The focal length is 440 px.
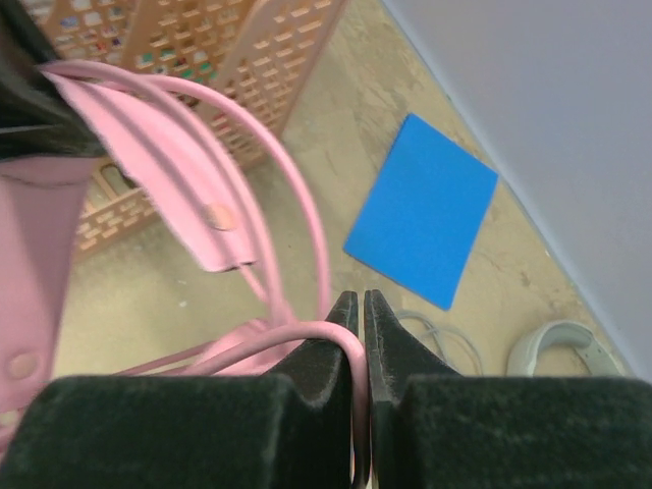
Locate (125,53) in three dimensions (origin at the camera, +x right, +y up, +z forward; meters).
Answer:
(-0.155, 0.148, 0.359)

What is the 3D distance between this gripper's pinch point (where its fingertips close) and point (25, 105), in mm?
135

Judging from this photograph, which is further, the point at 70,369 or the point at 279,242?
the point at 279,242

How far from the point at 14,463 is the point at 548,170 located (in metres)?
0.68

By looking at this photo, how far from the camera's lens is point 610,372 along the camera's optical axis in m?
0.57

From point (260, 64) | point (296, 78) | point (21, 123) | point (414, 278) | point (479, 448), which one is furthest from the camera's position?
point (414, 278)

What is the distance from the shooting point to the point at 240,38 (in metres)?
0.28

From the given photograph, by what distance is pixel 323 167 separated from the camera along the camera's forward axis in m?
0.56

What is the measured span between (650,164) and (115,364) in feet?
2.05

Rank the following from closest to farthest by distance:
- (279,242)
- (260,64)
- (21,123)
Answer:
(21,123), (260,64), (279,242)

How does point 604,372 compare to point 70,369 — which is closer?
point 70,369

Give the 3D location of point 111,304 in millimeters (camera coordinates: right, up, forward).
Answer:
(-202, -57, 436)

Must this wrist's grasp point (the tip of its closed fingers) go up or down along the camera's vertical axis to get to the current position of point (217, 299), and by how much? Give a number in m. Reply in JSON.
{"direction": "down", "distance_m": 0.039}

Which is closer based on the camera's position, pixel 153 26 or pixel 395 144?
pixel 153 26

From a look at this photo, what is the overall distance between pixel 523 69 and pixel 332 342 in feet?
1.96

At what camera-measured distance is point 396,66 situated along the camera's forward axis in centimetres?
64.6

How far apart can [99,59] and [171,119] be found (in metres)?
0.36

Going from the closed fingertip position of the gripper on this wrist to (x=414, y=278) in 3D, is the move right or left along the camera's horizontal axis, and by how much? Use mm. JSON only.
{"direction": "right", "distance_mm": 99}

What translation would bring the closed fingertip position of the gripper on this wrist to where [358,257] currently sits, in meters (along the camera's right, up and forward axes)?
(0.027, 0.002, 0.382)

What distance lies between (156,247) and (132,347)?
0.332 ft

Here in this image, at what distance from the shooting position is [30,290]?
22.3 cm

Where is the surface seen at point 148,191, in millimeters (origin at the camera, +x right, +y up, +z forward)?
(-60, 18, 156)

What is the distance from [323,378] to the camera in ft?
0.25

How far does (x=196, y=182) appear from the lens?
0.544 ft

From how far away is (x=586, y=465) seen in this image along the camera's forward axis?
0.03 m

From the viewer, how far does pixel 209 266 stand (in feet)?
0.51

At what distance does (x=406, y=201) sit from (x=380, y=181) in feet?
0.14
